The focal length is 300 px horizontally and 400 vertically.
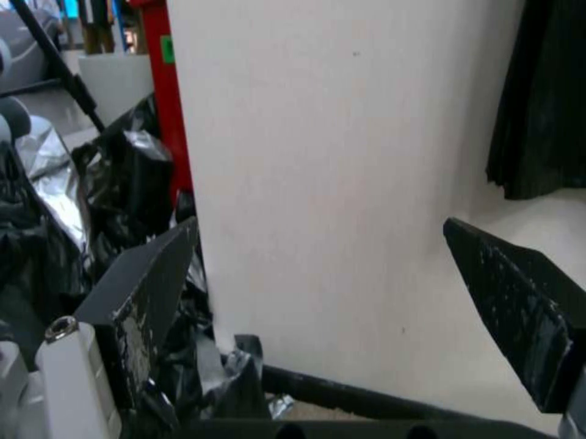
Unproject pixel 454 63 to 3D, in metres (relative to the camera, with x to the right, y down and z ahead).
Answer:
(0.193, -0.139, 0.352)

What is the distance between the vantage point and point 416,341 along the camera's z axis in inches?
19.31

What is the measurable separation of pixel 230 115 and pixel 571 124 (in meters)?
0.412

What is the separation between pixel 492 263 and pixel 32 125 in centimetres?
65.2

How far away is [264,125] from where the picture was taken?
17.63 inches

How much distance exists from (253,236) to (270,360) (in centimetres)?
21.0

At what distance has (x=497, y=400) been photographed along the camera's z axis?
0.482 m

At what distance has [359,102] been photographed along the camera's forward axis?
1.303ft

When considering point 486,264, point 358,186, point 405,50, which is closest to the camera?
point 486,264

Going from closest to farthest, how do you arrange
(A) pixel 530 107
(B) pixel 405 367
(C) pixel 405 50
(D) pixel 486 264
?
(D) pixel 486 264 → (A) pixel 530 107 → (C) pixel 405 50 → (B) pixel 405 367

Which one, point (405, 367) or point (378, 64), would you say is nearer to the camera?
point (378, 64)

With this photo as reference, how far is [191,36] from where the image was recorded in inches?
17.28

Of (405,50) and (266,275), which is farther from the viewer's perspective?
(266,275)

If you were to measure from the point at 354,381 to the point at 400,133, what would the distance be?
1.161 ft

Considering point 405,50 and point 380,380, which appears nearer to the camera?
point 405,50

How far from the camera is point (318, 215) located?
1.538ft

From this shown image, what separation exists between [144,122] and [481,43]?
0.629m

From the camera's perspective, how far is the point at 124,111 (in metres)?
0.737

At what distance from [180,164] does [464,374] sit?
2.041ft

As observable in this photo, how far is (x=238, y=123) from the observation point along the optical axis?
45.9cm

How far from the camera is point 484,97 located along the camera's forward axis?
353 millimetres

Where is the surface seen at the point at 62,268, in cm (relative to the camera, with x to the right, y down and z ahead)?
(-34.3, 5.5, 44.2)

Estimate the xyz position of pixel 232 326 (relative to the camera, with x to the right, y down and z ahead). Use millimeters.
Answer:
(-121, 162, 602)
